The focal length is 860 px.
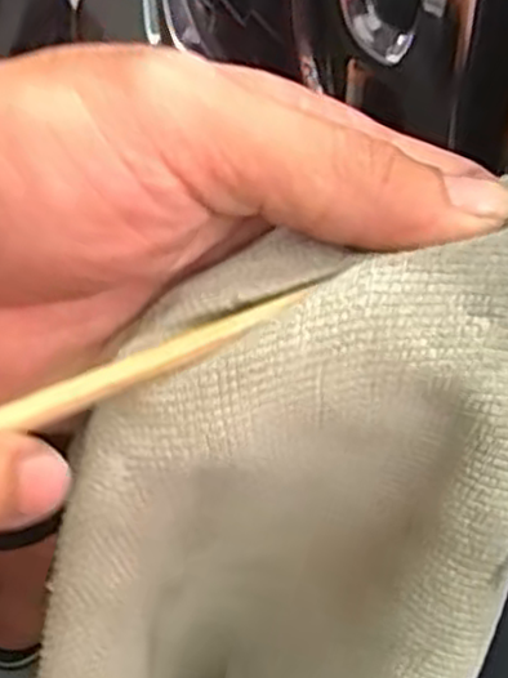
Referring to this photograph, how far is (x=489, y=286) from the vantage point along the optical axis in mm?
167

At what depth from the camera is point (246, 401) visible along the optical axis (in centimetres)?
16.3

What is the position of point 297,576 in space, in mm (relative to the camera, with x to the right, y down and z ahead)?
(11, 64, 226)

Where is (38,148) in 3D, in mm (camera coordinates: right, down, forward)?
(-36, -31, 155)

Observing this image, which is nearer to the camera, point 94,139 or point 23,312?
point 94,139

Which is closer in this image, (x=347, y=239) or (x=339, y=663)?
(x=347, y=239)

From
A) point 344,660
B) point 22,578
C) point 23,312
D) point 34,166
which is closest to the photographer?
point 34,166

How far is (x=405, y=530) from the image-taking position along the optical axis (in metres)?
0.188

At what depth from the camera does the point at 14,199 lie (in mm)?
156

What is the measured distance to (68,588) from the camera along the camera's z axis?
0.176 meters

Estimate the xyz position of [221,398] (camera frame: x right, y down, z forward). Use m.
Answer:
(-0.006, 0.011, 0.162)

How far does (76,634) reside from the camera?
0.179 metres

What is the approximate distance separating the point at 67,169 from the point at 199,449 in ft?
0.176

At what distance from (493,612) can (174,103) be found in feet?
0.402

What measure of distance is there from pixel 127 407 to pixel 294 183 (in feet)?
0.171

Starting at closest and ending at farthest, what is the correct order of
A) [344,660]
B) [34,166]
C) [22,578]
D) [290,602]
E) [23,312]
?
1. [34,166]
2. [23,312]
3. [344,660]
4. [290,602]
5. [22,578]

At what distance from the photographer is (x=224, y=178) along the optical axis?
0.530 ft

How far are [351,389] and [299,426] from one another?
1.2cm

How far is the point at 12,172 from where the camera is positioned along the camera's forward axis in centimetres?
15.6

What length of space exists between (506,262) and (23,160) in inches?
3.52

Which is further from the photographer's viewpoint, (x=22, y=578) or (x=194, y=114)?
(x=22, y=578)

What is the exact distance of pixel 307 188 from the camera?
0.165 meters

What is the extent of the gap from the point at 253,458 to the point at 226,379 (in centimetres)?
1.7
